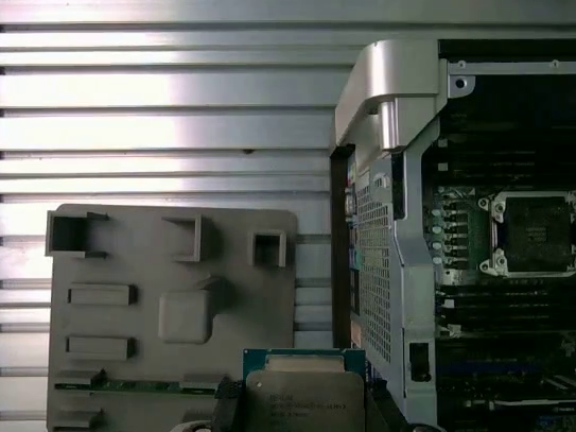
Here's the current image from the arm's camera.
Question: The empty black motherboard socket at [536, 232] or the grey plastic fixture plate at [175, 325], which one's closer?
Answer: the grey plastic fixture plate

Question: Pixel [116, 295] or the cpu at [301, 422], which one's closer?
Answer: the cpu at [301, 422]

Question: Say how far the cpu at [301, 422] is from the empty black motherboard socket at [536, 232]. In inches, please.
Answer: approx. 12.4 in

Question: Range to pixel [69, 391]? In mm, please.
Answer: approx. 344 mm

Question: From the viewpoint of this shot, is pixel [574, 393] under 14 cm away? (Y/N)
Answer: N

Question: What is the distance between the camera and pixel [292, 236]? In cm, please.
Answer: approx. 38.3 cm

